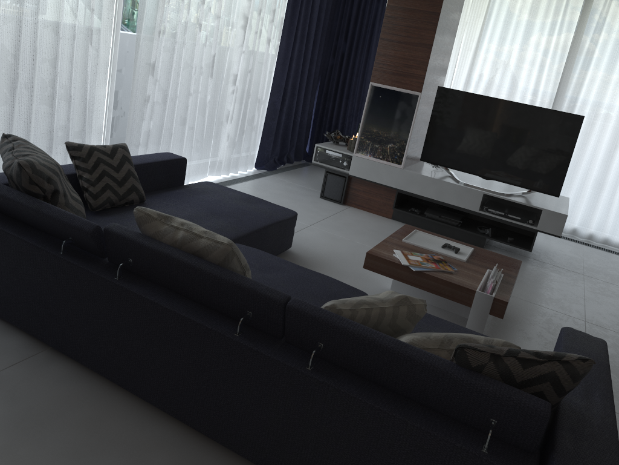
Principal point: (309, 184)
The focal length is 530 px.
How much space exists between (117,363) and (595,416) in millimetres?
1647

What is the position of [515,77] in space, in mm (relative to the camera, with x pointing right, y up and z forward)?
(2223, 1150, 5749)

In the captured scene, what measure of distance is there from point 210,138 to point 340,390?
12.2 feet

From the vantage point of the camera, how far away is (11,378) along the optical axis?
2.03m

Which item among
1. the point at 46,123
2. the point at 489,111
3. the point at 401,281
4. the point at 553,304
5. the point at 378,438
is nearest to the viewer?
the point at 378,438

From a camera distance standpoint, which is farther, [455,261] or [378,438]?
[455,261]

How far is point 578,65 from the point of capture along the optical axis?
5.52 m

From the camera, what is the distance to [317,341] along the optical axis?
172 centimetres

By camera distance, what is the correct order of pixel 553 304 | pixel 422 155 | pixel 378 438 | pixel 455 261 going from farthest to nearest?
pixel 422 155, pixel 553 304, pixel 455 261, pixel 378 438

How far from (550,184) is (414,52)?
162 cm

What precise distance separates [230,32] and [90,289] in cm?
330

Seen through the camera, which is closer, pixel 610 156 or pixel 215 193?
pixel 215 193

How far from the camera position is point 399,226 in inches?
192

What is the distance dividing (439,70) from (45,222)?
13.0 ft

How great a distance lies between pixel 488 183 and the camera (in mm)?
5023

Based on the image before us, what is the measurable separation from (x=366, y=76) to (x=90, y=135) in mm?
3605

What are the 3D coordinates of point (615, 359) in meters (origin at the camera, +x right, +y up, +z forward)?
(1.79, -1.02, 3.12)

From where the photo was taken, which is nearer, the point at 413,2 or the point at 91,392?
the point at 91,392

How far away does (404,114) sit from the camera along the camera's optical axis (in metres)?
4.84

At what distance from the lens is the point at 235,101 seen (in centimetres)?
518

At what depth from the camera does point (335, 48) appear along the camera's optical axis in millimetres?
6592

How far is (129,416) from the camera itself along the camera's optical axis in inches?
76.8

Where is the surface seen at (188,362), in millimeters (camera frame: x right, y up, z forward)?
(-422, -621, 1869)
